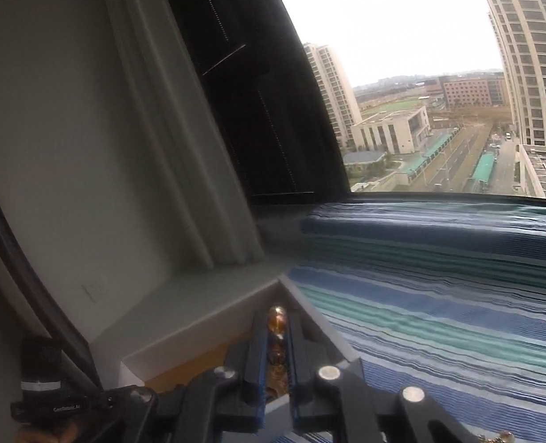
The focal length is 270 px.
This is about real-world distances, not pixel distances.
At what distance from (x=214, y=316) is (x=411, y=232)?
0.540m

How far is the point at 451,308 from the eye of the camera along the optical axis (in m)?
0.502

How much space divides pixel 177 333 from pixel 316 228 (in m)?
0.515

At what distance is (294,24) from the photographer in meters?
0.709

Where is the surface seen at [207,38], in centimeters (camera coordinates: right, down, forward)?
(-26.7, -75.3, 91.0)

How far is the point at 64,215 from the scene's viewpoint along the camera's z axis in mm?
797

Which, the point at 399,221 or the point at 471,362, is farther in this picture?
the point at 399,221

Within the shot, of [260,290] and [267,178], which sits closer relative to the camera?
[260,290]

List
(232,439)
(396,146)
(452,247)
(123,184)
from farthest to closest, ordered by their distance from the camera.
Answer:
1. (123,184)
2. (396,146)
3. (452,247)
4. (232,439)

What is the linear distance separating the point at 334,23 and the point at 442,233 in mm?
667

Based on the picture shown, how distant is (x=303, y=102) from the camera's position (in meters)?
0.820

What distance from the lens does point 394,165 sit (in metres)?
0.758

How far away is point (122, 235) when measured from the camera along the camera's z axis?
97.5 cm

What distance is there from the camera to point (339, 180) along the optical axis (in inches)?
34.33

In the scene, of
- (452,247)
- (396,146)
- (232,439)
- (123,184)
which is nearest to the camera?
(232,439)

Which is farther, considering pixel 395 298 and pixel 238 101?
pixel 238 101

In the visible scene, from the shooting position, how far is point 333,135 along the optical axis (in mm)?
818

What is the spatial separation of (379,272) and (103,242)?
98.4 centimetres

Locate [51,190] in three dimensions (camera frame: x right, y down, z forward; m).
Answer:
(-0.813, -0.127, 0.754)

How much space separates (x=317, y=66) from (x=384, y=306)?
2.357 feet

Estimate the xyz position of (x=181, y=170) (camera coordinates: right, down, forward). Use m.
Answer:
(-0.324, -0.184, 0.917)

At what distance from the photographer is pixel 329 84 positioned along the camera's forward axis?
2.492ft

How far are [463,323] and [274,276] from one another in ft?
1.962
